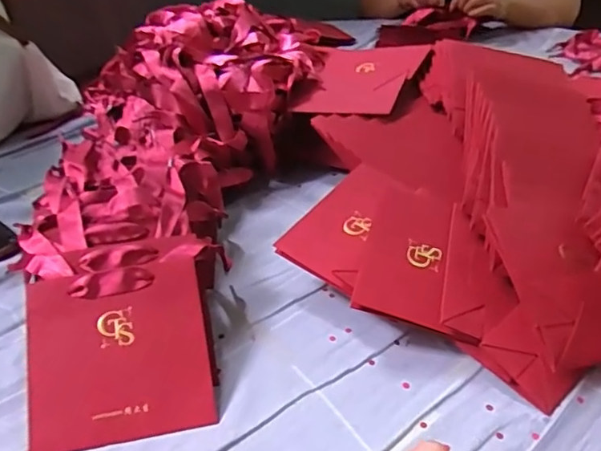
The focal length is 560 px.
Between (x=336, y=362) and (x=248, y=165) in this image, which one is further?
(x=248, y=165)

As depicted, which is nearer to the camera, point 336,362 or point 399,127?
point 336,362

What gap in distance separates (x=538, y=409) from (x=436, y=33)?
0.812 meters

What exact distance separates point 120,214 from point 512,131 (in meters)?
0.385

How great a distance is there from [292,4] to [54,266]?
4.834ft

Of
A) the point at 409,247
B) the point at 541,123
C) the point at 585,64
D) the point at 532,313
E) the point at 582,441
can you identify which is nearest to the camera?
the point at 582,441

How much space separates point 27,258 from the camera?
488 mm

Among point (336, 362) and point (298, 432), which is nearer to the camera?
point (298, 432)

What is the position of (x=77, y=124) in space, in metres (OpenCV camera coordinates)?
(-0.361, -0.162, 0.895)

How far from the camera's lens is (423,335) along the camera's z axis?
0.484m

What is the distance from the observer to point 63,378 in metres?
0.415

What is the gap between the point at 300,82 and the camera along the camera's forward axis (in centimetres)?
71.9

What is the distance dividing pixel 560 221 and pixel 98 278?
0.397 m

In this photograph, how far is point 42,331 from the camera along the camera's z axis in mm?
432

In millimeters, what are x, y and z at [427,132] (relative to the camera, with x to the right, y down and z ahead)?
(135, -99, 607)

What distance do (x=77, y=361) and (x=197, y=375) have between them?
0.311ft

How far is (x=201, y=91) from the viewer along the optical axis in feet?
2.160

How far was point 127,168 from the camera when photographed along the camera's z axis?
57.2 cm

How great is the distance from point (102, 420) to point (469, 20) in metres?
1.032

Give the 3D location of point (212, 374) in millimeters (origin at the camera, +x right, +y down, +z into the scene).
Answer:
(-70, 119, 435)

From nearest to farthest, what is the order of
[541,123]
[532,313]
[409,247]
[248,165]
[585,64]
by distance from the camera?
1. [532,313]
2. [409,247]
3. [541,123]
4. [248,165]
5. [585,64]

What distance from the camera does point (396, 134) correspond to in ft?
2.011

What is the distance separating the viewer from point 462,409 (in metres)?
0.420
